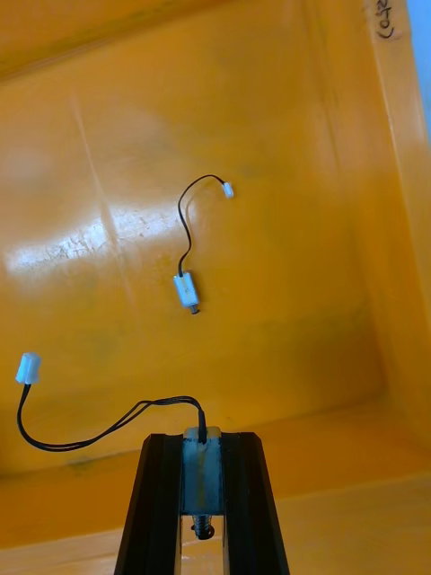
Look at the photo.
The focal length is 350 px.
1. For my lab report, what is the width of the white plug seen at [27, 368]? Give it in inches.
0.6 in
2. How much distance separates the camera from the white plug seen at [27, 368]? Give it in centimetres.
25.2 cm
